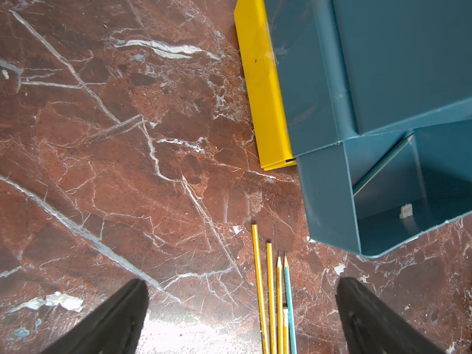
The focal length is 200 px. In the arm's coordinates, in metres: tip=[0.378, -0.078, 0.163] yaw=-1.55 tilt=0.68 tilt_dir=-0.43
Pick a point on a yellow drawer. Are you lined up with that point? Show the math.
Yellow drawer: pixel (265, 92)
Going straight down, the gripper lands at: (199, 238)
Error right in the image ~ 0.059 m
Error up in the image ~ 0.151 m
Image right, in the arm's axes = (cos(yaw), sin(yaw)) = (cos(-1.55), sin(-1.55)) = (0.021, -1.000)
Image up, in the arm's axes = (-sin(yaw), cos(yaw)) = (1.000, 0.021)
Move = error right * image right + error up * image up = 0.059 * (0.021, -1.000) + 0.151 * (1.000, 0.021) = (0.152, -0.056) m
Goal = tip + move = (0.378, -0.078) + (0.152, -0.056) = (0.530, -0.134) m
Length of the move = sqrt(0.152**2 + (-0.056)**2) = 0.162 m
Lined up (within 0.02 m)? 0.162 >= 0.02, so no
